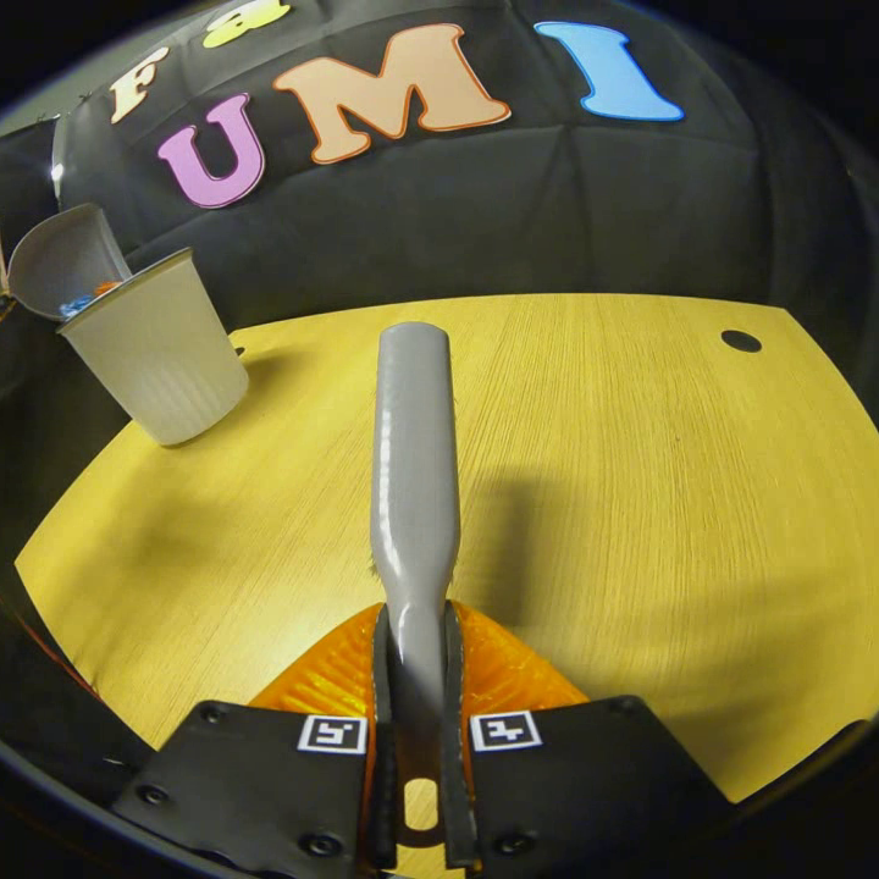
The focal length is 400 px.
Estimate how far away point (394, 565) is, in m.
0.123
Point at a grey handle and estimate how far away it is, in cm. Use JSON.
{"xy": [412, 447], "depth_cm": 13.8}
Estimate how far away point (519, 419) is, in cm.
30.9
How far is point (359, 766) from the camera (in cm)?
5.4
